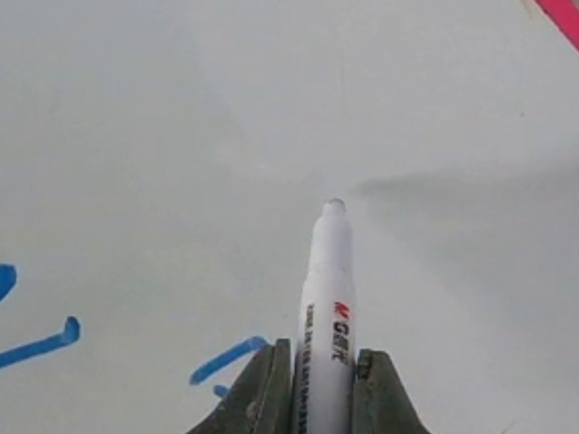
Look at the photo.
As far as I can tell, the spot at (486, 5) is 18.8 centimetres from the camera.
Weighing the spot at (238, 297) against the spot at (324, 315) for camera distance, the nearer is the spot at (324, 315).
The spot at (445, 250) is at a depth of 20.9 centimetres.
The vector from the spot at (439, 305) to the spot at (486, 5) has a length of 7.2 centimetres.
